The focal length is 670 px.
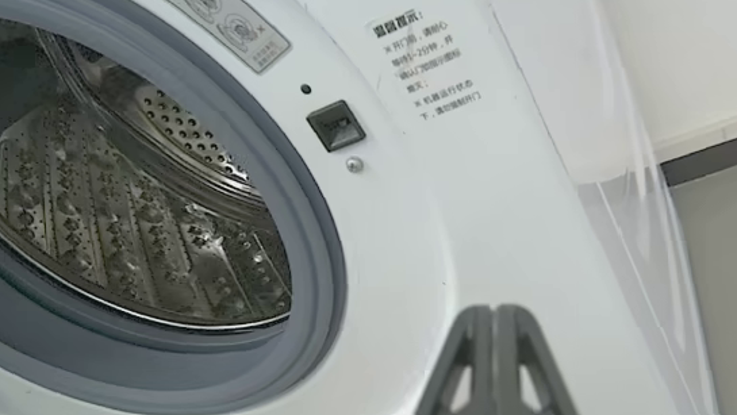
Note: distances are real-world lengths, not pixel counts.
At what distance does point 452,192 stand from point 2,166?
0.506 metres

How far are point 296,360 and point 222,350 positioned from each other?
0.420 ft

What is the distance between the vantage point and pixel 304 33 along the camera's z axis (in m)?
0.326

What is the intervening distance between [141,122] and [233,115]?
565 mm

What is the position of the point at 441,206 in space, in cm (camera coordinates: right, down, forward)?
(3.7, -0.1, 33.8)

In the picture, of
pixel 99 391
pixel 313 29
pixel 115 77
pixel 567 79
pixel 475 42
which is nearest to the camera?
pixel 475 42

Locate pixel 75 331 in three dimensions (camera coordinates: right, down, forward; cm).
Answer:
(-23.8, 10.3, 58.4)

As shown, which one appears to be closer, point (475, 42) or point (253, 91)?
point (475, 42)

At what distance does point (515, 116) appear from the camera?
300 millimetres

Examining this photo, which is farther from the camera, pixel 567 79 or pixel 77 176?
pixel 77 176

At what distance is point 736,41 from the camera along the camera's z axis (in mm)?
812

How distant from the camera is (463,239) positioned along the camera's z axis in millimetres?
347

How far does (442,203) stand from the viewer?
1.104 feet

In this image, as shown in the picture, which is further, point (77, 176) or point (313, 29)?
point (77, 176)

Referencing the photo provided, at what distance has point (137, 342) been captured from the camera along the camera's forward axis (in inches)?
23.57

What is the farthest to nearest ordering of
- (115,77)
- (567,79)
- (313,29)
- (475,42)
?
1. (115,77)
2. (567,79)
3. (313,29)
4. (475,42)

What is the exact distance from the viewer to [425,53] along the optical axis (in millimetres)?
295

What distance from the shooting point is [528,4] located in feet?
1.148

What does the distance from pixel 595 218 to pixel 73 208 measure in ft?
1.994

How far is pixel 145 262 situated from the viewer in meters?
0.800

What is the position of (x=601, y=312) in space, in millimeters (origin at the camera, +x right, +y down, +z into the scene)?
(129, 58, 354)

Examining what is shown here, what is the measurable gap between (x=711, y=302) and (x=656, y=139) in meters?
0.277

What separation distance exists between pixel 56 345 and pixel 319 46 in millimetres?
372
